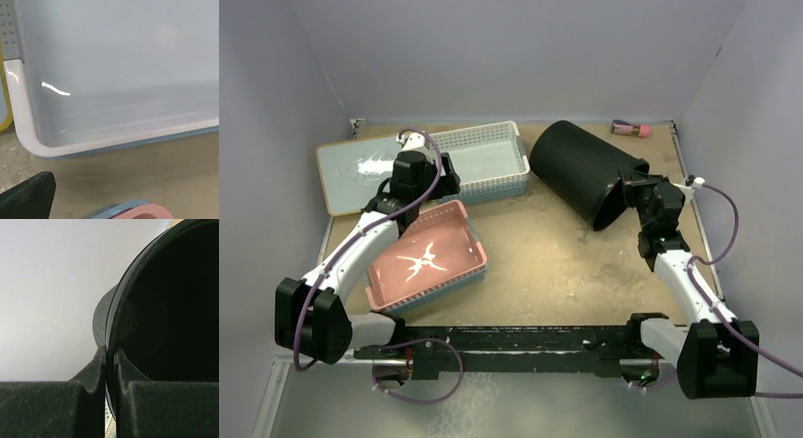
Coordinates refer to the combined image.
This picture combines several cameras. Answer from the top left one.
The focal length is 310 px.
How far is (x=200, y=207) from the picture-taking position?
326 millimetres

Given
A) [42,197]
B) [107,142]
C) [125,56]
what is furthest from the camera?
[125,56]

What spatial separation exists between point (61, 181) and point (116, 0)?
0.207m

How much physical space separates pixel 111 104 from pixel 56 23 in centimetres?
10.4

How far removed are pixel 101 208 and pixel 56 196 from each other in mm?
46

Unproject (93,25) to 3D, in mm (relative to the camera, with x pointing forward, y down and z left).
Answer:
(348, -91, 16)

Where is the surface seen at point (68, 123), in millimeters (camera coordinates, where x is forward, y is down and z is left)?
(323, 14, 40)

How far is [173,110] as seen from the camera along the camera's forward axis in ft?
1.122

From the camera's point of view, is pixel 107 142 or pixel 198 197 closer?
pixel 107 142

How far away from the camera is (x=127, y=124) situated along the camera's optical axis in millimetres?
332

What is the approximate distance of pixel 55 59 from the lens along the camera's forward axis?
1.094 ft

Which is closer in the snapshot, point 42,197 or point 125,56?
point 42,197

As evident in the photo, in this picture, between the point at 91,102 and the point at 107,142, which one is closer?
the point at 107,142

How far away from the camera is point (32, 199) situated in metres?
0.123

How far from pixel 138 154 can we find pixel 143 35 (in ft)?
0.443

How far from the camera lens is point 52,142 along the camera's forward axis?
0.317 meters

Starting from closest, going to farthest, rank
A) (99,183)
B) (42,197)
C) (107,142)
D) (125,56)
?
(42,197), (107,142), (99,183), (125,56)

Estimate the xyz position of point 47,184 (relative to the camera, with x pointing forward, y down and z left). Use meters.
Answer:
(0.140, 0.033, 0.027)

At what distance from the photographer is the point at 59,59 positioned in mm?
334

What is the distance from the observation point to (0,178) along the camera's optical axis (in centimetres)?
30.2

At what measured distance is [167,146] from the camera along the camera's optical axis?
0.334 metres

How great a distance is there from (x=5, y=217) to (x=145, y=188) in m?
0.237
